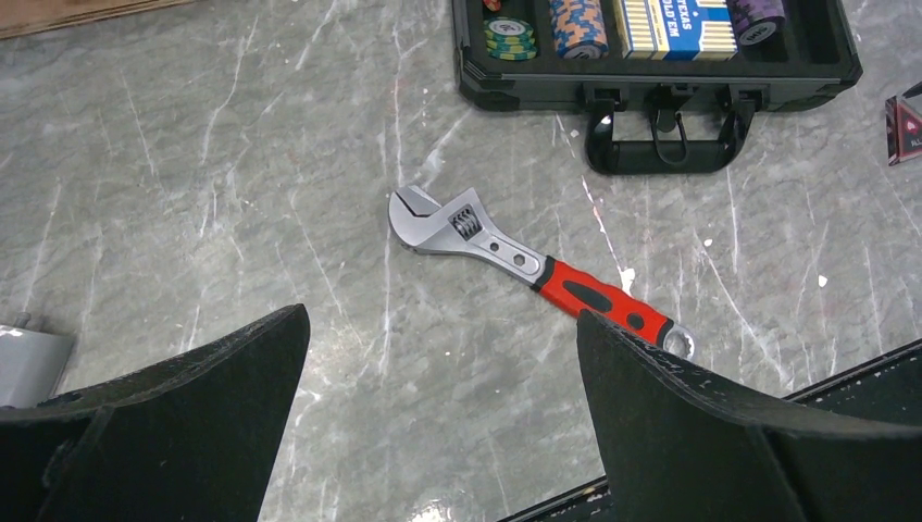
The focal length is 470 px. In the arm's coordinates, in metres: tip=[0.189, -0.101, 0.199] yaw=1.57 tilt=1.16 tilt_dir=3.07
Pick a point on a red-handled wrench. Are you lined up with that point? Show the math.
Red-handled wrench: pixel (452, 228)
Spot straight below the gripper: (407, 358)
Gap right in the picture ~ 0.028 m
Gap up in the picture ~ 0.093 m
Picture right, in the arm's axes = (cos(yaw), sin(yaw)) = (cos(1.57), sin(1.57)) = (0.001, 1.000)
Picture up, in the arm's axes = (-sin(yaw), cos(yaw)) = (-1.000, 0.001)
Move = gap right * picture right + gap up * picture up = 0.028 * (0.001, 1.000) + 0.093 * (-1.000, 0.001) = (-0.093, 0.028) m
Goal = tip + move = (0.189, -0.101) + (-0.093, 0.028) = (0.096, -0.073) m
Length of the move = sqrt((-0.093)**2 + 0.028**2) = 0.097 m
Lined up (within 0.02 m)? 0.097 >= 0.02, so no
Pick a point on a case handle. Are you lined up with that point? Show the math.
Case handle: pixel (655, 157)
Spot straight below the gripper: (407, 358)
Gap right in the picture ~ 0.187 m
Gap up in the picture ~ 0.159 m
Picture right, in the arm's axes = (cos(yaw), sin(yaw)) = (cos(1.57), sin(1.57)) = (0.001, 1.000)
Picture up, in the arm's axes = (-sin(yaw), cos(yaw)) = (-1.000, 0.001)
Move = gap right * picture right + gap up * picture up = 0.187 * (0.001, 1.000) + 0.159 * (-1.000, 0.001) = (-0.159, 0.187) m
Goal = tip + move = (0.189, -0.101) + (-0.159, 0.187) = (0.030, 0.086) m
Length of the move = sqrt((-0.159)**2 + 0.187**2) = 0.245 m
Lined up (within 0.02 m)? 0.245 >= 0.02, so no
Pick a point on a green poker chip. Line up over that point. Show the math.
Green poker chip: pixel (510, 32)
Spot straight below the gripper: (407, 358)
Gap right in the picture ~ 0.064 m
Gap up in the picture ~ 0.238 m
Picture right, in the arm's axes = (cos(yaw), sin(yaw)) = (cos(1.57), sin(1.57)) = (0.001, 1.000)
Picture up, in the arm's axes = (-sin(yaw), cos(yaw)) = (-1.000, 0.001)
Move = gap right * picture right + gap up * picture up = 0.064 * (0.001, 1.000) + 0.238 * (-1.000, 0.001) = (-0.238, 0.064) m
Goal = tip + move = (0.189, -0.101) + (-0.238, 0.064) = (-0.049, -0.037) m
Length of the move = sqrt((-0.238)**2 + 0.064**2) = 0.246 m
Lined up to begin with (within 0.02 m)? 0.246 >= 0.02, so no
